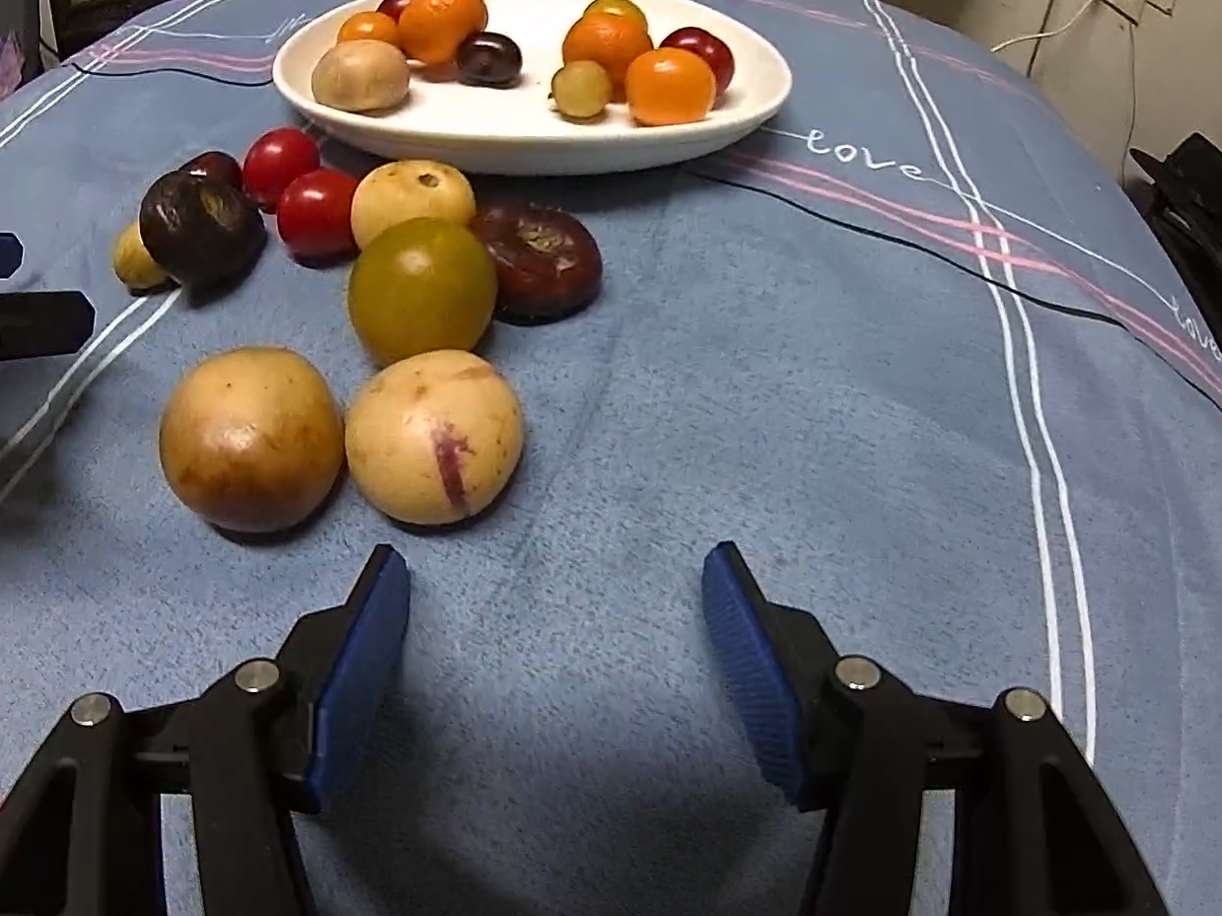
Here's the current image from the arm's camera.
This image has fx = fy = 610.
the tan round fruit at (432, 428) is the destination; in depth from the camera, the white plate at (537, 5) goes closer
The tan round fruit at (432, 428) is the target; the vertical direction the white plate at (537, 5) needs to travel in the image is down.
